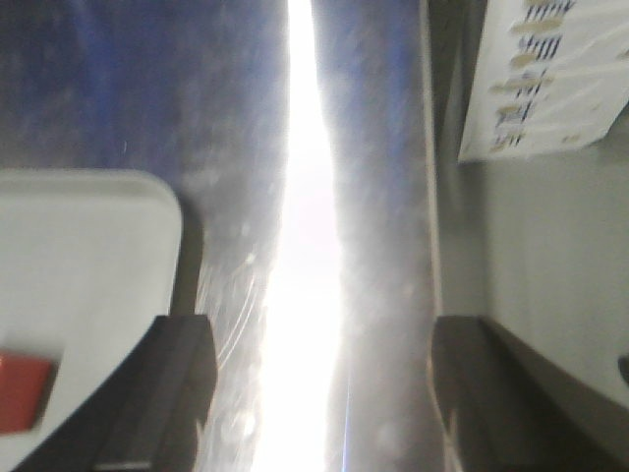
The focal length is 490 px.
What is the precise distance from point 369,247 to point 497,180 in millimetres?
901

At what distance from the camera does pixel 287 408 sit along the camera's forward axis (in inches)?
8.93

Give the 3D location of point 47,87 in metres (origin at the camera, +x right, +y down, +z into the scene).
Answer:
(-0.169, -0.085, 0.311)

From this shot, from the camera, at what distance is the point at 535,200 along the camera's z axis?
103.0 centimetres

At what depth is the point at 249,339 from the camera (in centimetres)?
24.0

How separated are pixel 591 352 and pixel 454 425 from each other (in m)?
0.985

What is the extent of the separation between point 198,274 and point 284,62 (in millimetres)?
133

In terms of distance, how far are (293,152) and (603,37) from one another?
2.248 ft

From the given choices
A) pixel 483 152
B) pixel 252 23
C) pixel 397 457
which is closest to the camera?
pixel 397 457

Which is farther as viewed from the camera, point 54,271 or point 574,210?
point 574,210

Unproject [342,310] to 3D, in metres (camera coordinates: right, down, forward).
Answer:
(0.013, 0.043, 0.236)

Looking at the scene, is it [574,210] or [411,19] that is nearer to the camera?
[411,19]

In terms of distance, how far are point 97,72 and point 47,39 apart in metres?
0.051

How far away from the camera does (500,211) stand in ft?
3.402

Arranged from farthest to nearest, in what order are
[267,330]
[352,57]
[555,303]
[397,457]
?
[555,303] > [352,57] > [267,330] > [397,457]

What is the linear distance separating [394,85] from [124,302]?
186 mm

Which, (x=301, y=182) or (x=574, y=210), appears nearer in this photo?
(x=301, y=182)

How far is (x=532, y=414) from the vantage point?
0.083 metres

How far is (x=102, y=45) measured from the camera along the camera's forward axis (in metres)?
0.315

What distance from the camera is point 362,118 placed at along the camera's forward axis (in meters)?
0.268

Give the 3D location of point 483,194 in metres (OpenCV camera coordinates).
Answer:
(0.363, -0.057, 1.056)

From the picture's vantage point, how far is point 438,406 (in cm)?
10.8

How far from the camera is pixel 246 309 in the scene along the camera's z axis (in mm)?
245
